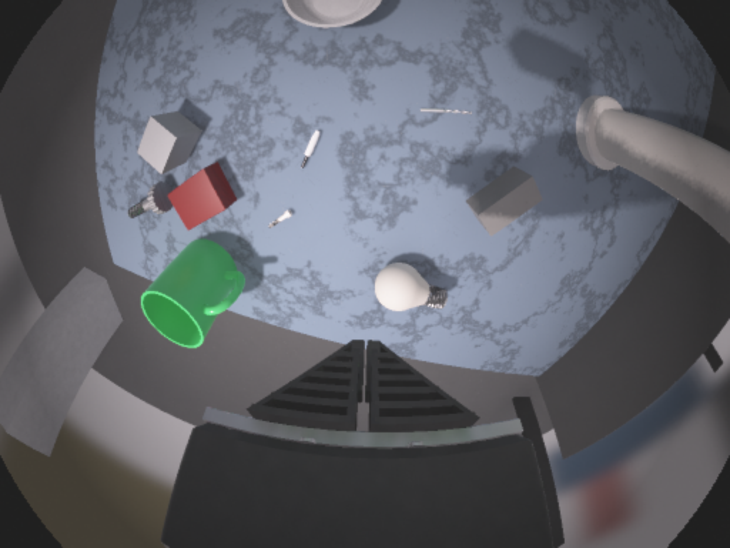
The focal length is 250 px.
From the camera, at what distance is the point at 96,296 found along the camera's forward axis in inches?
41.64

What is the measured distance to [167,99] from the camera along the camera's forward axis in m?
0.169

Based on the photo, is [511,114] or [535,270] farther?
[535,270]

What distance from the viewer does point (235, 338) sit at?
1.396 m

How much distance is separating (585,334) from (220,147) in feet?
2.282

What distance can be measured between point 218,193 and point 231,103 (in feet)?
0.306

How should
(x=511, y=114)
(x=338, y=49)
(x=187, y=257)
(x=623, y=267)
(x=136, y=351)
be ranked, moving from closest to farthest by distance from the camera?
(x=338, y=49)
(x=511, y=114)
(x=187, y=257)
(x=623, y=267)
(x=136, y=351)

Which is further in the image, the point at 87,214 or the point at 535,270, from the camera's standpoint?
the point at 87,214

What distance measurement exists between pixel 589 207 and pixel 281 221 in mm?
389

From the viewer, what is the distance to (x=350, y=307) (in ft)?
1.112

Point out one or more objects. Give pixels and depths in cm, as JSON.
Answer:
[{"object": "bolt", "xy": [283, 217], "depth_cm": 25.5}, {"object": "block", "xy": [505, 200], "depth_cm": 20.3}, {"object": "plug", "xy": [311, 147], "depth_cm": 21.2}, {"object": "bulb", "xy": [407, 288], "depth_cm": 25.5}, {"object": "mug", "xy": [193, 291], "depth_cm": 22.2}]

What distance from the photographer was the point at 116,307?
1310 millimetres

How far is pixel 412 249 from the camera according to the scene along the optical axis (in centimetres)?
28.2

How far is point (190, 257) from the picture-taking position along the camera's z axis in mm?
245

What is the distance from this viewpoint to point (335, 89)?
184 mm

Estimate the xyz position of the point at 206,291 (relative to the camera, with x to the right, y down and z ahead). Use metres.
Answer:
(-0.173, 0.019, 0.238)

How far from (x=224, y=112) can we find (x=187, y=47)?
97 millimetres

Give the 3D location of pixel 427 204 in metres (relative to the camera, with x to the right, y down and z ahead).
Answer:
(0.064, -0.071, 0.250)
